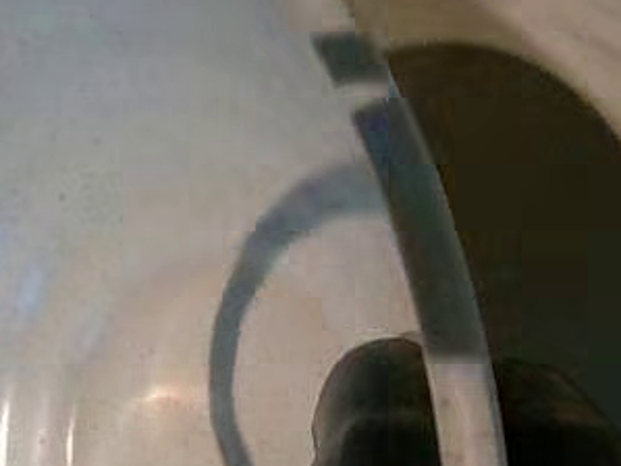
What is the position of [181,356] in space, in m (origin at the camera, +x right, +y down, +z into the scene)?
(-0.021, 0.021, 0.142)

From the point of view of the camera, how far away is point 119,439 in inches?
5.79

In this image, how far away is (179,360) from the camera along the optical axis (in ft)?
0.465

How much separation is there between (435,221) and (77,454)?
0.108m

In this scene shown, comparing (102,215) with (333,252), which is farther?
(102,215)

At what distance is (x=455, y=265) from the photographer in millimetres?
64

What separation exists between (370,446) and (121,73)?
0.085 m

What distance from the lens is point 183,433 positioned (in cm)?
14.0

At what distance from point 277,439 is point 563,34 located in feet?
0.449

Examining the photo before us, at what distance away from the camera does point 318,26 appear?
0.072 metres

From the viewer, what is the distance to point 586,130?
19.3cm

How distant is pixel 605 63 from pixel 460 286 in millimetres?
153

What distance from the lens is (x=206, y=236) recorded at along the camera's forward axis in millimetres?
137

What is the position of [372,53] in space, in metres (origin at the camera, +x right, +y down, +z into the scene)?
(0.005, -0.014, 0.070)

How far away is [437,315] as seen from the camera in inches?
2.51

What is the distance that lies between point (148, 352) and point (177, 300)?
0.037 feet

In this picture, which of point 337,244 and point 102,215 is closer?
point 337,244

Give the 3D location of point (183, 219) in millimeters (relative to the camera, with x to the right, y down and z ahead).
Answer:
(-20, -2, 139)

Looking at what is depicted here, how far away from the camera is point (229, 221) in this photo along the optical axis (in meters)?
0.133

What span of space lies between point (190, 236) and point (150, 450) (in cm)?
3.7
